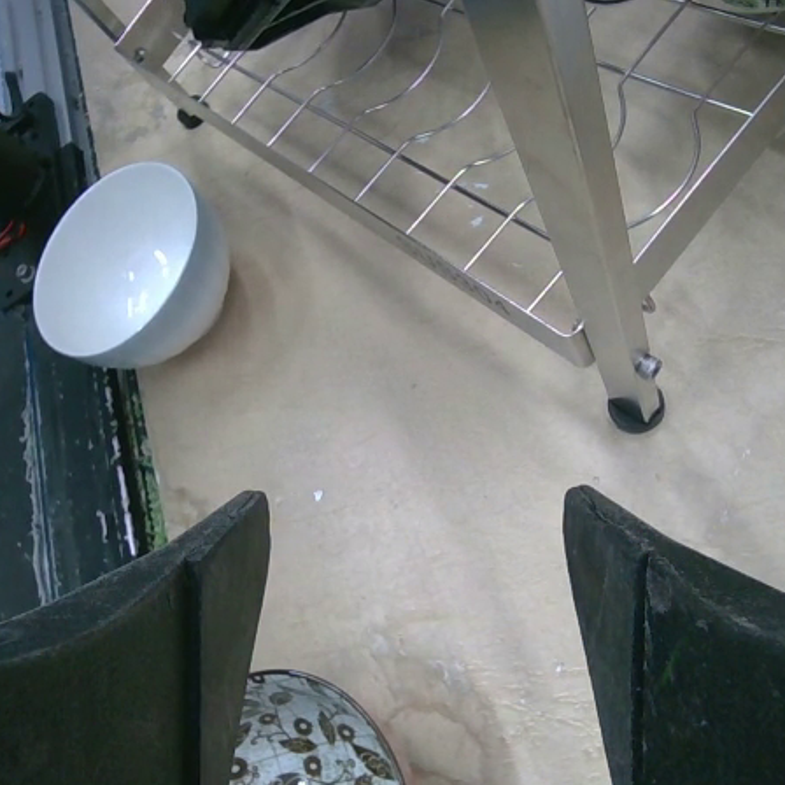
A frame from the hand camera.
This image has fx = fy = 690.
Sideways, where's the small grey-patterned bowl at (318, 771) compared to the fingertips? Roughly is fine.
4 cm left
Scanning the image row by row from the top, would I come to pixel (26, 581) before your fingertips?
no
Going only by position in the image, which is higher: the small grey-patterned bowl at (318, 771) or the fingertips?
the fingertips
